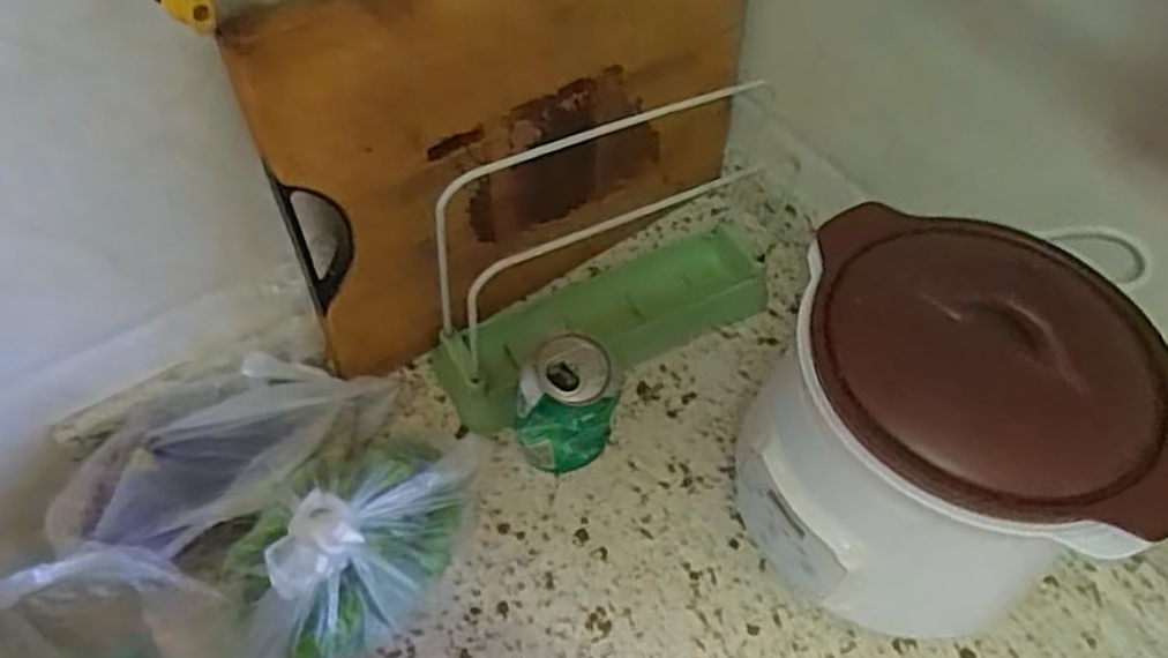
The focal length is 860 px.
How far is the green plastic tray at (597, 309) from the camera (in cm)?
69.0
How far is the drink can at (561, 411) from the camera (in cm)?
59.8
